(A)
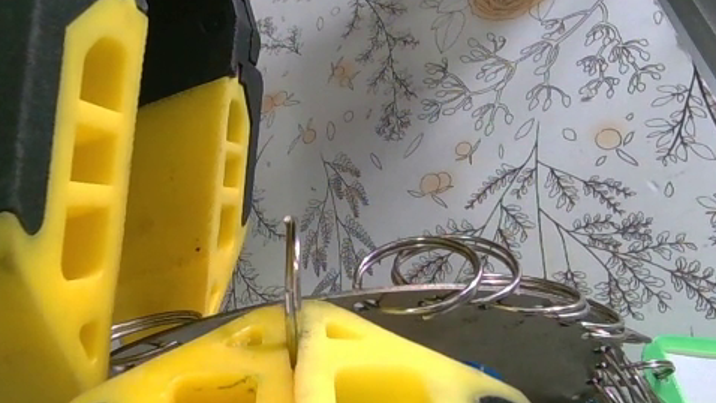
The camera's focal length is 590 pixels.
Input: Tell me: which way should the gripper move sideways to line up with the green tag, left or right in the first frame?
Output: right
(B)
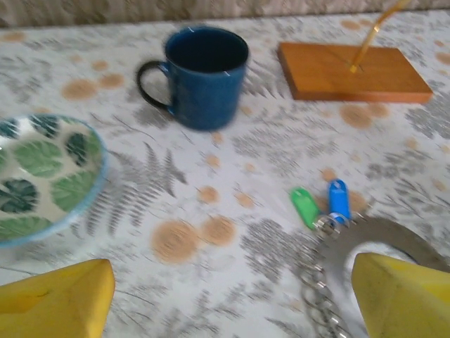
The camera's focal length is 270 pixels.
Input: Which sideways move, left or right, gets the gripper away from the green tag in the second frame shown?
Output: left
